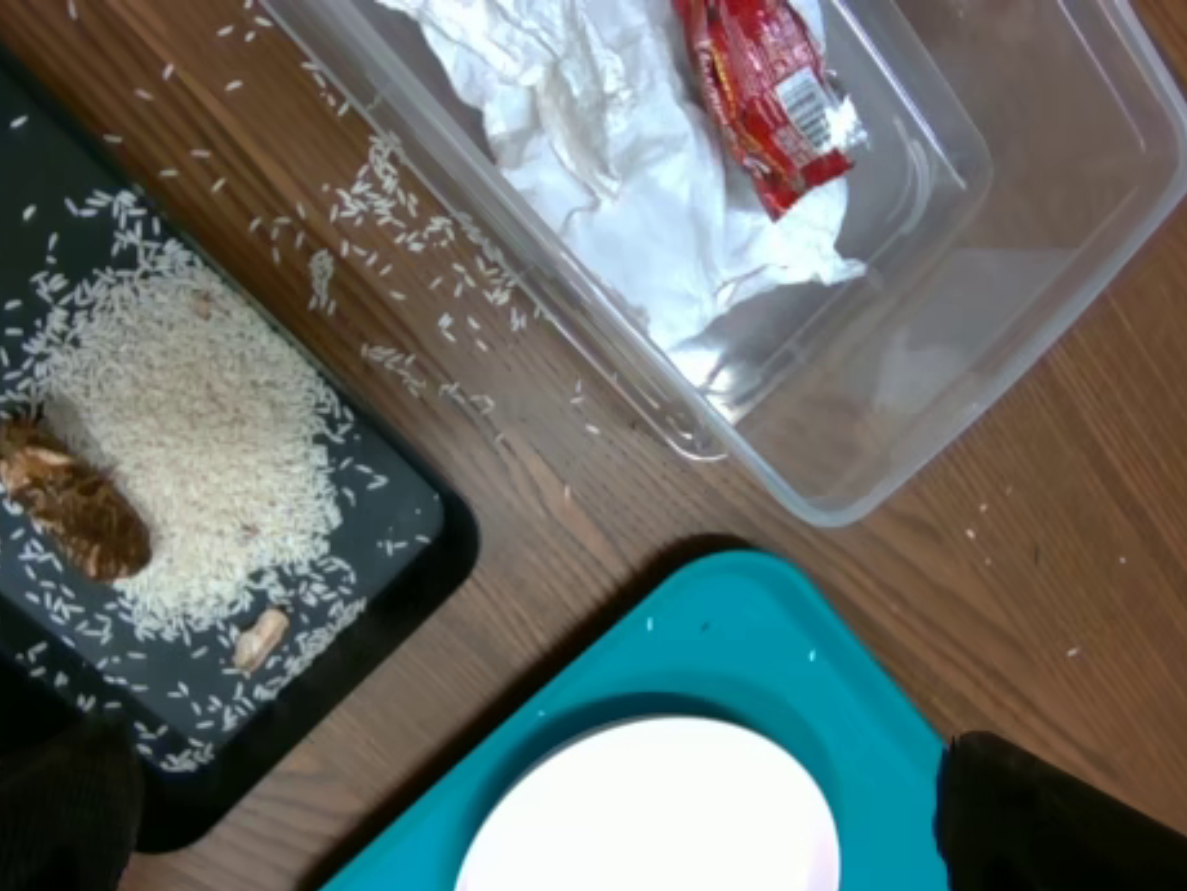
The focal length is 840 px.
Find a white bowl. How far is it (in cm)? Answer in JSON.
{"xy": [661, 830], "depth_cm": 39.3}
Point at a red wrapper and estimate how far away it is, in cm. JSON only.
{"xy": [783, 112], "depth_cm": 31.5}
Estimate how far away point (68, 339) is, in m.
0.30
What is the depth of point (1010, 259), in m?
0.31
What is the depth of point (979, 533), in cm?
40.6
